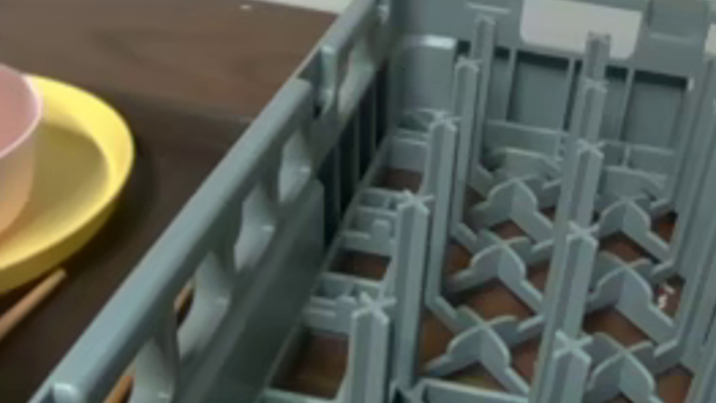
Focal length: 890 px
distance camera the spot at pixel 341,268
(in centimetres) No need to be exact.
It's about 38 cm away.
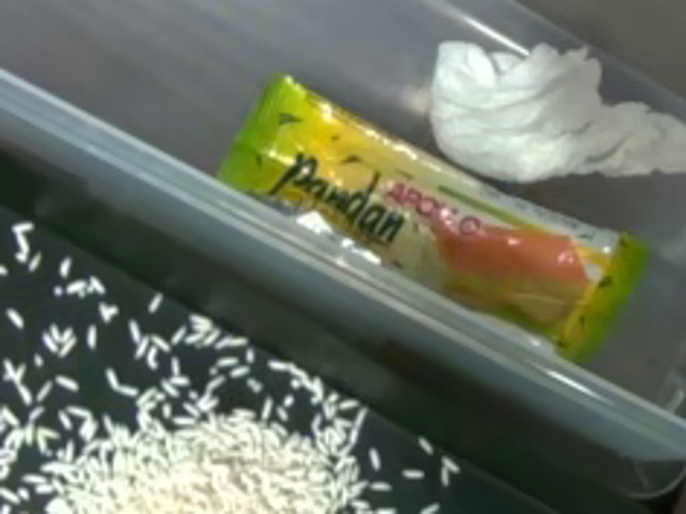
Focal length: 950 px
distance camera the spot at pixel 286,85
(in centimetres) No need to be exact.
It's about 31 cm away.
